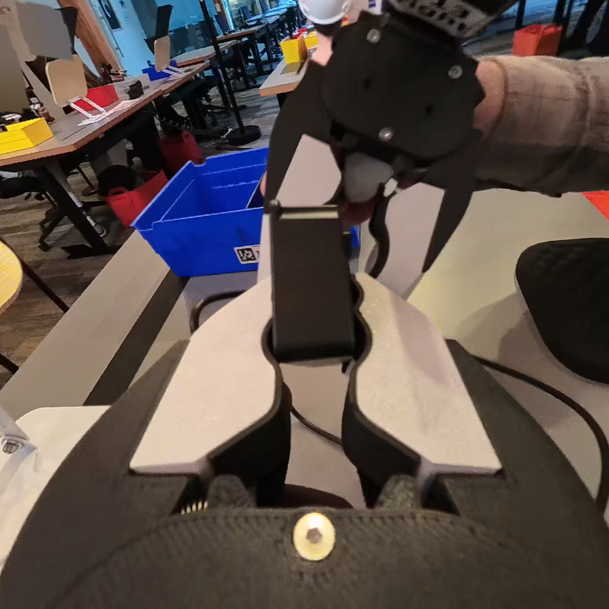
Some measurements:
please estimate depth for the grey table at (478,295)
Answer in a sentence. The camera sees the grey table at (478,295) at a depth of 36.5 cm.
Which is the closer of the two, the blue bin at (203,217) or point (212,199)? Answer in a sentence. Depth-wise, of the blue bin at (203,217) and point (212,199), the nearer is the blue bin at (203,217).
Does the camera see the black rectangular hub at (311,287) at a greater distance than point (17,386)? nope
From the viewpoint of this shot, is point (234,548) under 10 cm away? yep
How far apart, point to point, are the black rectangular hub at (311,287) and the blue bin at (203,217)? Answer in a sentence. The blue bin at (203,217) lies at a distance from the black rectangular hub at (311,287) of about 37.2 cm.
